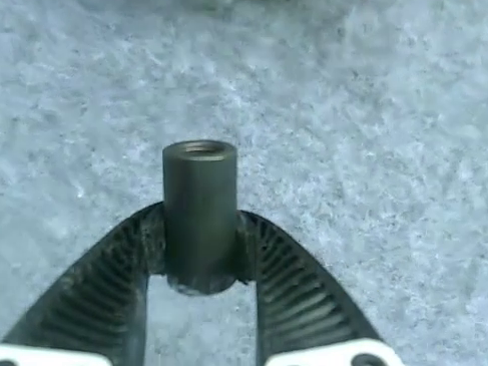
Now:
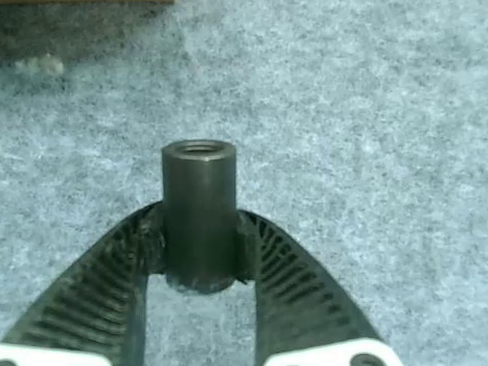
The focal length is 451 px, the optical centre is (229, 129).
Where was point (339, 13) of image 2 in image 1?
[486, 47]
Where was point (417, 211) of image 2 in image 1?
[474, 238]
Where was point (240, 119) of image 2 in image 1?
[364, 107]
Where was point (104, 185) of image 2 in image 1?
[230, 116]
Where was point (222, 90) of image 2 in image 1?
[360, 75]
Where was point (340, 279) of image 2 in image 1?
[391, 266]
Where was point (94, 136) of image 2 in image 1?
[236, 71]
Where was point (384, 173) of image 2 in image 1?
[463, 199]
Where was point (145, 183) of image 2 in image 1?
[265, 128]
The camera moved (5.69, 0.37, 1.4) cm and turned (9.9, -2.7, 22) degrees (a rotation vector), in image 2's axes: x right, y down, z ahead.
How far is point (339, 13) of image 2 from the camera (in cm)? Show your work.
In image 1: (486, 47)
Lens distortion: small
Without the rotation = (486, 47) rotated by (-9.9, 2.7, -22) degrees = (470, 30)
Shift in x = 470 - 339 = 131 px
Pixels from centre = 470 - 229 = 241 px
Depth = (focal length · move right - pixels from centre · move ahead) / shift = (451 · 5.69 - 241 · 1.4) / 131 = (2566.19 - 337.4) / 131 = 2228.79 / 131 = 17.0 cm
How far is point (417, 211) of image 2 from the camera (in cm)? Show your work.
In image 1: (474, 238)
Lens distortion: small
Without the rotation = (474, 238) rotated by (-9.9, 2.7, -22) degrees = (553, 213)
Shift in x = 553 - 417 = 136 px
Pixels from centre = 553 - 229 = 324 px
Depth = (focal length · move right - pixels from centre · move ahead) / shift = (451 · 5.69 - 324 · 1.4) / 136 = (2566.19 - 453.6) / 136 = 2112.59 / 136 = 15.5 cm
